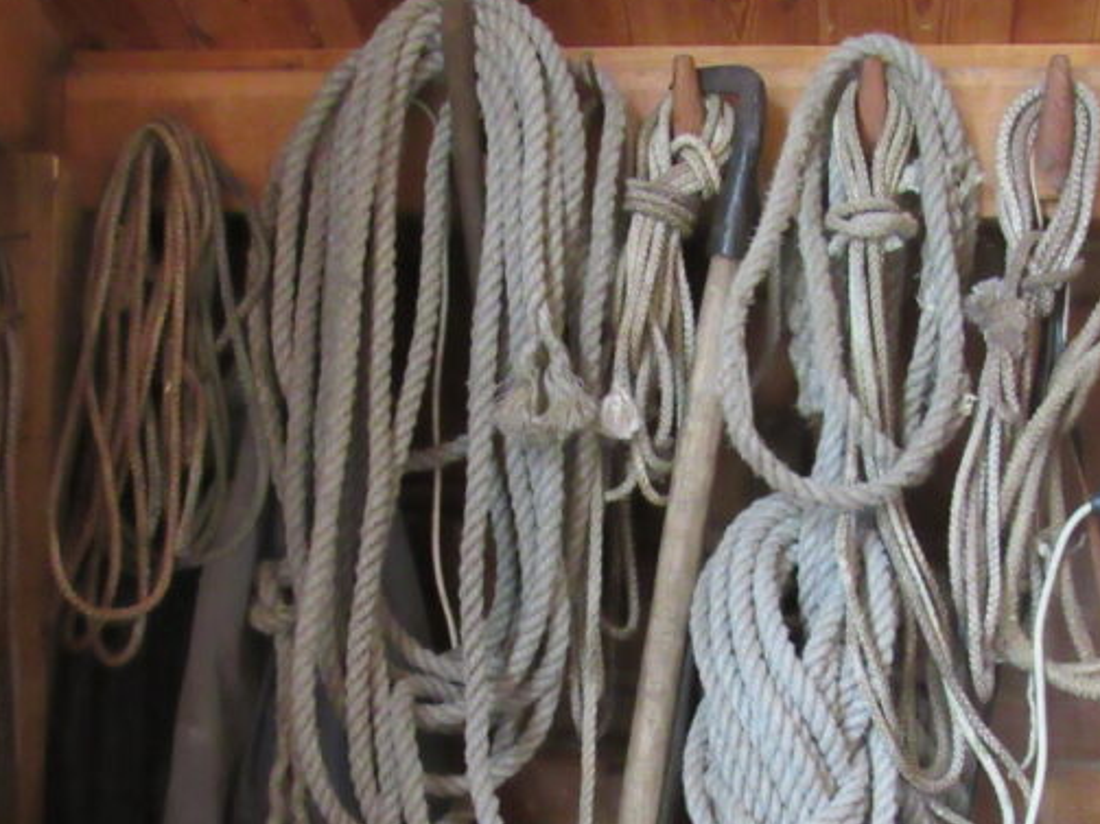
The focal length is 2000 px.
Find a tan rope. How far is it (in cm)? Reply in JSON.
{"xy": [145, 392], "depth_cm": 172.6}
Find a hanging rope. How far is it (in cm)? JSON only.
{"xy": [355, 510], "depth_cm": 167.6}
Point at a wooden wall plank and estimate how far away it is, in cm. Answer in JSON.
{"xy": [983, 81], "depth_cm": 171.5}
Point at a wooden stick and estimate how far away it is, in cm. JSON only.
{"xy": [650, 777], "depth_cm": 168.9}
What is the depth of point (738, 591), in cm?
160.1
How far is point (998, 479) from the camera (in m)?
1.59
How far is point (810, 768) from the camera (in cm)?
154.5
